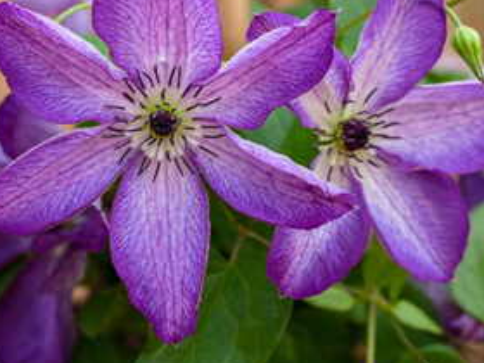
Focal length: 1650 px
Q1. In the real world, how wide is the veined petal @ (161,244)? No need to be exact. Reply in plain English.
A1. The veined petal @ (161,244): about 23 mm.

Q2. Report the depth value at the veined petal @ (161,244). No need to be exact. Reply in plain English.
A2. About 394 mm.

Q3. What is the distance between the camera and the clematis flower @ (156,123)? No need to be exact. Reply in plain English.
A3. Looks like 401 mm.

